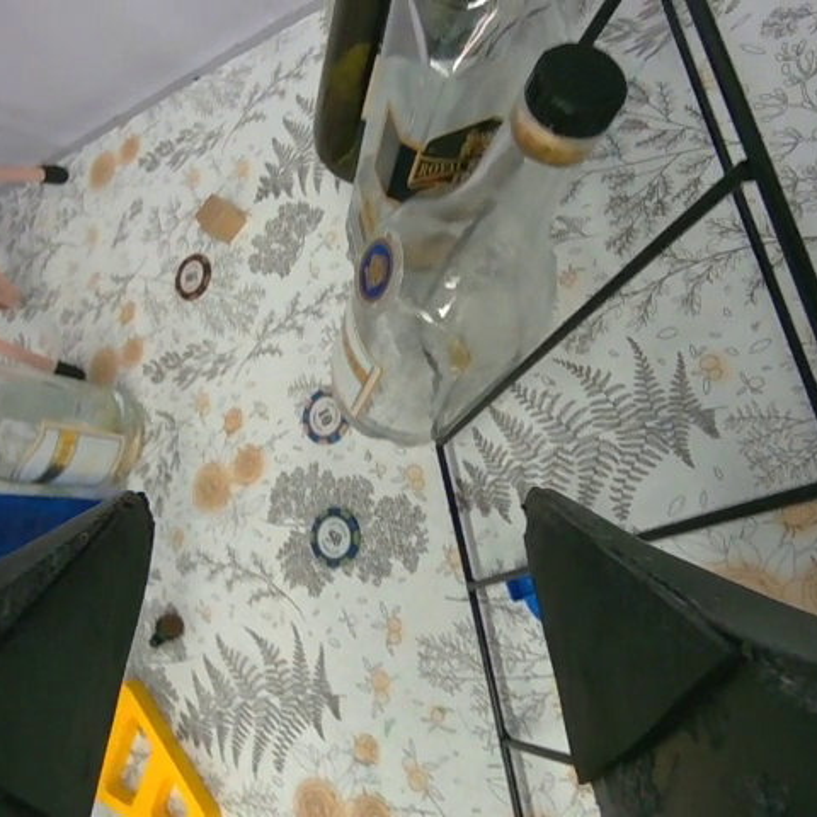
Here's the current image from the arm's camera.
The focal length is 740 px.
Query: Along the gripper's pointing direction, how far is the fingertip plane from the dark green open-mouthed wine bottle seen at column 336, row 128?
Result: 13.5 in
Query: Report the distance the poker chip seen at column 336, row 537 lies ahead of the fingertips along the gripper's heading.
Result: 6.8 in
